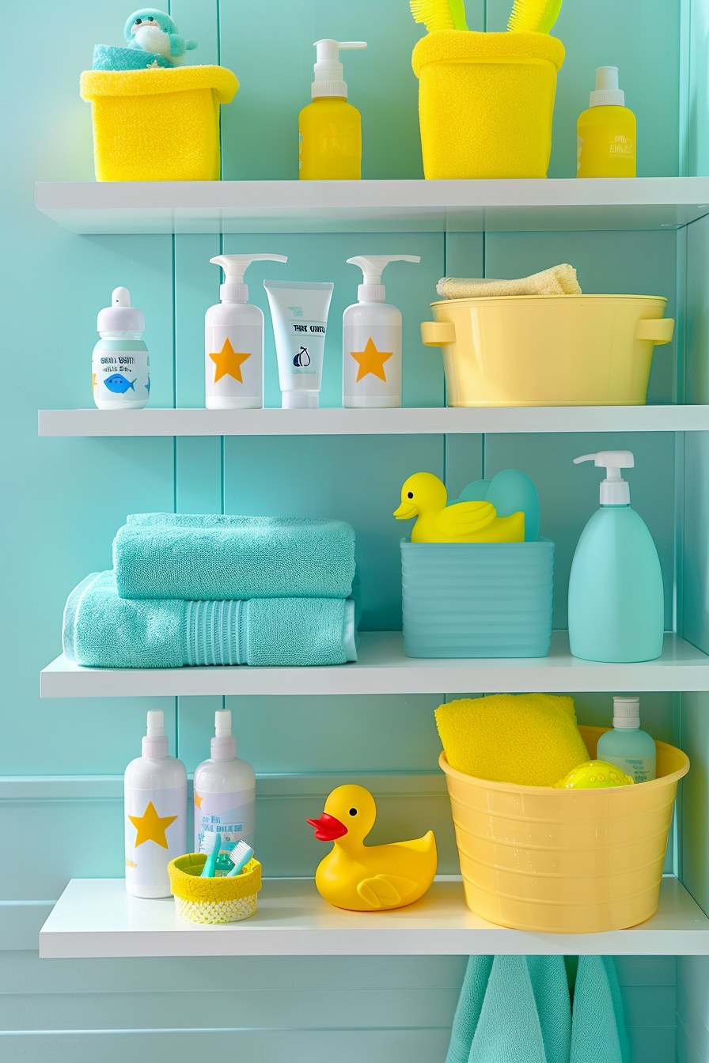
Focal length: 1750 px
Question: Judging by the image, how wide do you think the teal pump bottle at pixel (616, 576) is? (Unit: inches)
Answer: 4.0 inches.

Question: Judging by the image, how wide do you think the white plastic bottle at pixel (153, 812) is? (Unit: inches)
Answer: 2.8 inches.

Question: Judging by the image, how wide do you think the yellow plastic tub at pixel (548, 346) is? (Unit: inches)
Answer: 10.3 inches.

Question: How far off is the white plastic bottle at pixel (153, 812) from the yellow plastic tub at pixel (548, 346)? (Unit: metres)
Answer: 0.695 metres.

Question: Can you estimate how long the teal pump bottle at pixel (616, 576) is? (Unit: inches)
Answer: 9.1 inches.

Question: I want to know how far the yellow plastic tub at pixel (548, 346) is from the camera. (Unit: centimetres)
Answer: 188.1 centimetres.

